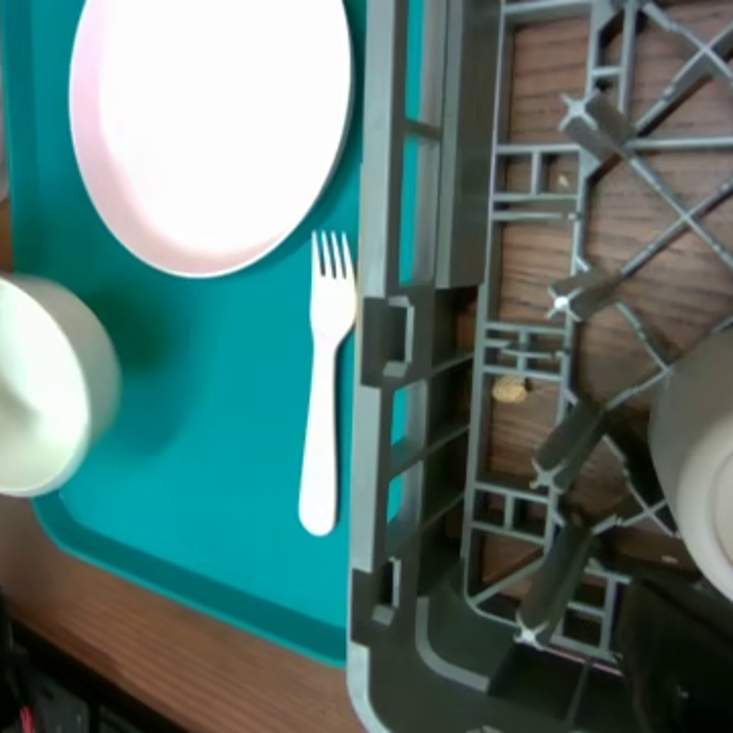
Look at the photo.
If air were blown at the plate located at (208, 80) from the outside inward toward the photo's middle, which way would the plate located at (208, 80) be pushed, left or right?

right

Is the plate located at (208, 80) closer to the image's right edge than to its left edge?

no

